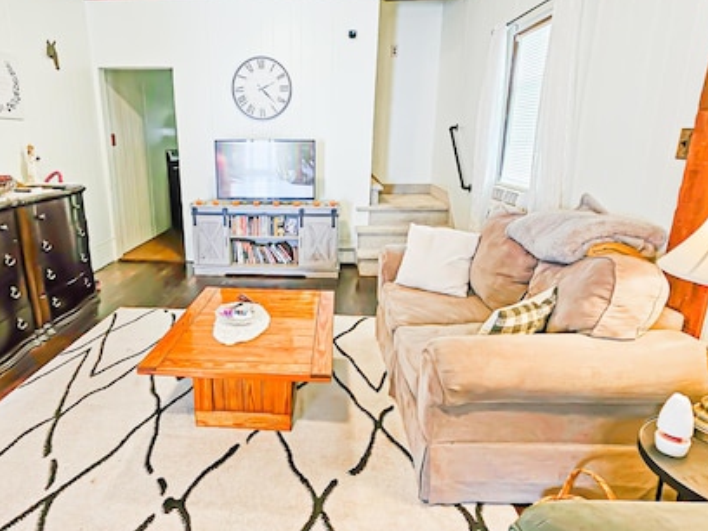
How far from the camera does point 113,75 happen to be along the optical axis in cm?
432

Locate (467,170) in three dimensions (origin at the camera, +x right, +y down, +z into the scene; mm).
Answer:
(1003, -863, 4292)

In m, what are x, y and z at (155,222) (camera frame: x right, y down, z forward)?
(-2.52, -0.54, 5.49)

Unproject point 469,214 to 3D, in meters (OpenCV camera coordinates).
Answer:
(0.96, -0.44, 4.07)

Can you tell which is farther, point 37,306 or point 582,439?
point 37,306

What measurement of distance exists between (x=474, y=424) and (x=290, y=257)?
295 centimetres

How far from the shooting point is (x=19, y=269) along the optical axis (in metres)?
2.50

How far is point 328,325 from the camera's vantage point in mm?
2158

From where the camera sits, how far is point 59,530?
55.4 inches

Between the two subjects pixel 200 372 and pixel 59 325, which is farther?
pixel 59 325

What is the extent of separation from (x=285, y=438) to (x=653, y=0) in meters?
2.37

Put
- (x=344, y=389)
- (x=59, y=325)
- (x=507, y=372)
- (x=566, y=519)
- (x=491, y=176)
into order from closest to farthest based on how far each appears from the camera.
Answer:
(x=566, y=519), (x=507, y=372), (x=344, y=389), (x=59, y=325), (x=491, y=176)

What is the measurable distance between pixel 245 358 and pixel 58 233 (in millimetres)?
1940

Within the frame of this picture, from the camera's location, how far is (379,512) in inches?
63.2

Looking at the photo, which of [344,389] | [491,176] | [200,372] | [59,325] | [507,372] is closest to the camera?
[507,372]

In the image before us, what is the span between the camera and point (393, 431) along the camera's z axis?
80.9 inches

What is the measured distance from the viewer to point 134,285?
3807 millimetres

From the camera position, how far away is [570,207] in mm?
2674

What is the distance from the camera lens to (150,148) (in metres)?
5.21

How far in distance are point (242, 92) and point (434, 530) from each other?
3.91 metres

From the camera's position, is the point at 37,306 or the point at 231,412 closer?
the point at 231,412

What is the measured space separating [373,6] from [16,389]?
4.05m

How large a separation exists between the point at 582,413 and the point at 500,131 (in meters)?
2.56
